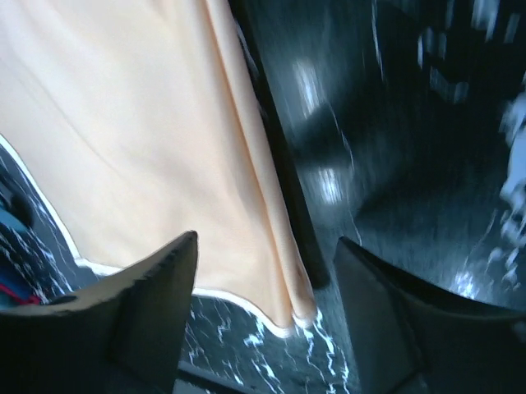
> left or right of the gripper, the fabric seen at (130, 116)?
left
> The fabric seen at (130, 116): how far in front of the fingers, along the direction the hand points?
approx. 7.5 cm
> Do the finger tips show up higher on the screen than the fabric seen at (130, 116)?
no
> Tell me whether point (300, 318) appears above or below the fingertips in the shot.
below
